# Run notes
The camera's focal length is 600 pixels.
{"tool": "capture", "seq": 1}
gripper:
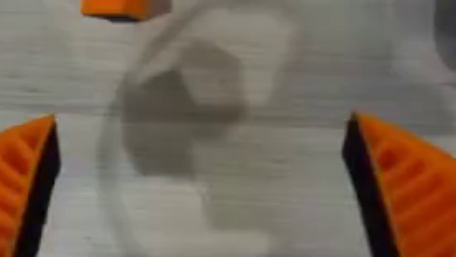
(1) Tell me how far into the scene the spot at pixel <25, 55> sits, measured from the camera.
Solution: 357 millimetres.
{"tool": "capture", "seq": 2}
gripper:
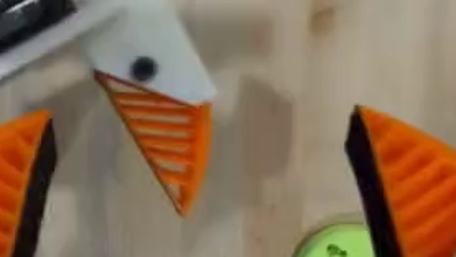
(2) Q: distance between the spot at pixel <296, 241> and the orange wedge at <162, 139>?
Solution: 235 millimetres.
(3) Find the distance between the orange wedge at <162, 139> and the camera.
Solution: 266 millimetres.
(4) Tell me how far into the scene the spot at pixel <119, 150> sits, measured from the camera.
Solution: 433 millimetres.
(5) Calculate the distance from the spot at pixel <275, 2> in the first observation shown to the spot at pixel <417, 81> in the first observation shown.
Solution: 96 millimetres.
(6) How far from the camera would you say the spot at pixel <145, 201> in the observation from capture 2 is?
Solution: 443 millimetres.
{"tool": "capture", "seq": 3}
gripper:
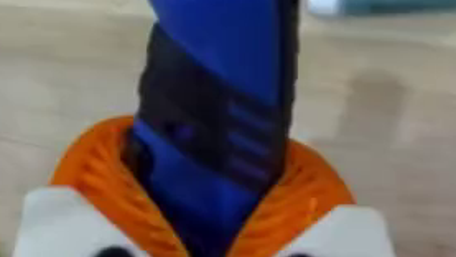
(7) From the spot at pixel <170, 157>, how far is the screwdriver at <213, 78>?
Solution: 26 millimetres.
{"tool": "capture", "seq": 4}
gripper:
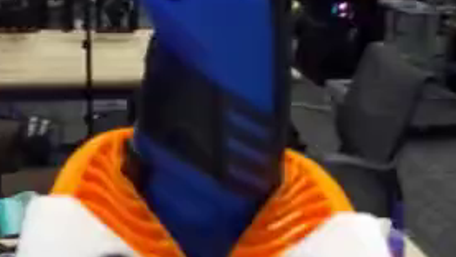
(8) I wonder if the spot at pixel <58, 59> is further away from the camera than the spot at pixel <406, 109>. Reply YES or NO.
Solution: YES.
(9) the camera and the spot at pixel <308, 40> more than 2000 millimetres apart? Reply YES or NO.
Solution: YES.
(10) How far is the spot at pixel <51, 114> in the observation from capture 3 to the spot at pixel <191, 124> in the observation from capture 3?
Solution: 383 millimetres.
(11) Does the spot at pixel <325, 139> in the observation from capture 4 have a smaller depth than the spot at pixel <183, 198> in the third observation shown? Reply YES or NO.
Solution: NO.
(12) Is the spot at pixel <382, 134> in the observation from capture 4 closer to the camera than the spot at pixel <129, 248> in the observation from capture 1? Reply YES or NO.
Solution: NO.
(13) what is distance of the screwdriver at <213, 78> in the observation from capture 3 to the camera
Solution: 155 millimetres.
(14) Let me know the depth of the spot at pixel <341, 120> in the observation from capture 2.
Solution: 460 millimetres.
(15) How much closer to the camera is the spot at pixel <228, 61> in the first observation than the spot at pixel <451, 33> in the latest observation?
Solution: 3887 millimetres.
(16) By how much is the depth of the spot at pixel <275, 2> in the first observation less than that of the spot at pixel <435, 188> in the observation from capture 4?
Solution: 3209 millimetres.
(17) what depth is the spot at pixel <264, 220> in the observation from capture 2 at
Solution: 463 millimetres.
